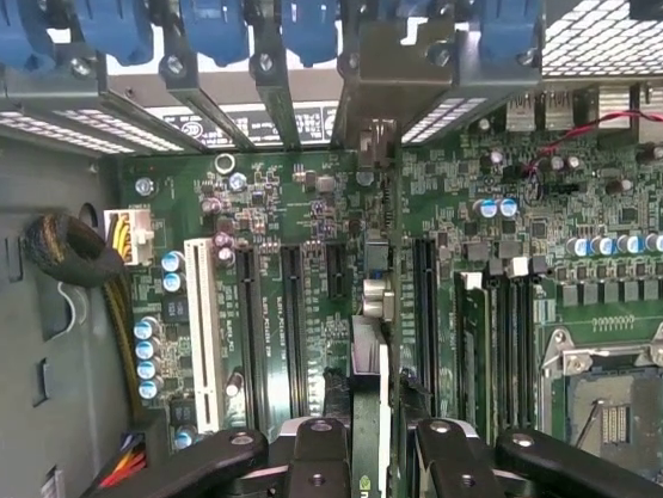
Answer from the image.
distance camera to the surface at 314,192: 219 millimetres
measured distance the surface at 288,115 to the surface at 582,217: 159 millimetres
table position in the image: can't see any table
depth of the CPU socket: 229 millimetres
